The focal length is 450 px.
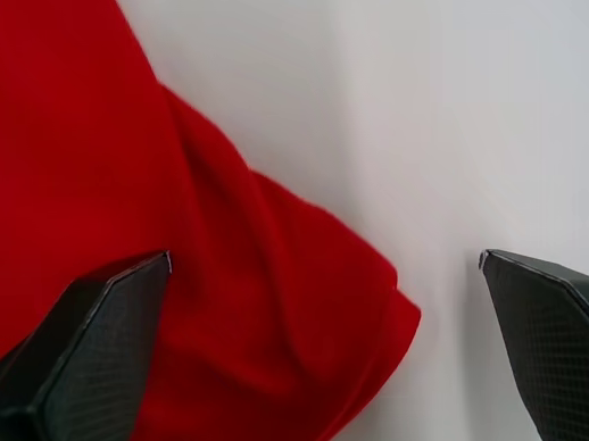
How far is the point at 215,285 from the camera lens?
0.10 metres

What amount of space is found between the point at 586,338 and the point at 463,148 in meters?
0.05

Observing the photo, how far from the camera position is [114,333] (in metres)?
0.07

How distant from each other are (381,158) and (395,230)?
0.02 meters

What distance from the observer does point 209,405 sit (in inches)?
3.67

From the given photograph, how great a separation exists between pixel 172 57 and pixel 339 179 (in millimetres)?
48

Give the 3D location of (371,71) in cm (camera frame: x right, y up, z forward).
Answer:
(1.8, 3.6, 10.6)

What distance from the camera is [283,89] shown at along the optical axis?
10.6 cm

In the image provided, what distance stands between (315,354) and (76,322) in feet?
0.16

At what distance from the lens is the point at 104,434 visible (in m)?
0.07

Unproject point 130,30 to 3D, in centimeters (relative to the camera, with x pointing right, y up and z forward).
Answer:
(-4.0, 4.6, 10.8)

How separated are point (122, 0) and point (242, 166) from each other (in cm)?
5.1

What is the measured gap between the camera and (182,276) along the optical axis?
96 mm

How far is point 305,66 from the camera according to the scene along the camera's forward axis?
105 millimetres

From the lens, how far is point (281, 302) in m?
0.10

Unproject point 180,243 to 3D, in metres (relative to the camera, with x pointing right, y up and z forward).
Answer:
(-0.025, -0.005, 0.098)

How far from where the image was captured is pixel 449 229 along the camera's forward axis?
105 millimetres
